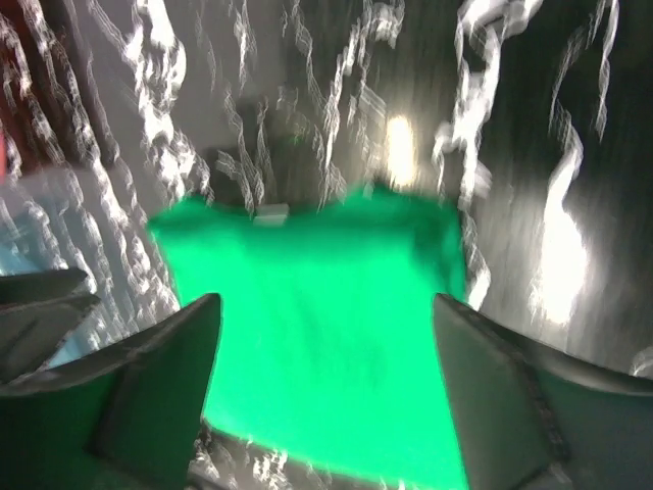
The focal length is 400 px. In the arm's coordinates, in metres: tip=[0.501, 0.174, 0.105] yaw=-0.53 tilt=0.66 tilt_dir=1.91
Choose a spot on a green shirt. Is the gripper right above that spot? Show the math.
Green shirt: at (327, 337)
Where the gripper would land: (386, 243)
Offset right in the picture ≈ -0.037 m
Offset up in the picture ≈ -0.074 m
Picture right, in the arm's axes = (cos(yaw), sin(yaw)) = (cos(-0.53), sin(-0.53)) = (0.863, -0.506)
Picture up, in the arm's axes = (-sin(yaw), cos(yaw)) = (0.506, 0.863)
Move = offset right · picture right + offset up · picture up = -0.037 · (0.863, -0.506) + (-0.074) · (0.506, 0.863) = (-0.069, -0.045) m
Target = tip + move = (0.501, 0.174) + (-0.069, -0.045) = (0.432, 0.129) m
Distance to move = √((-0.069)² + (-0.045)²) = 0.082 m
Lined up (within 0.02 m)? 0.082 ≥ 0.02, so no
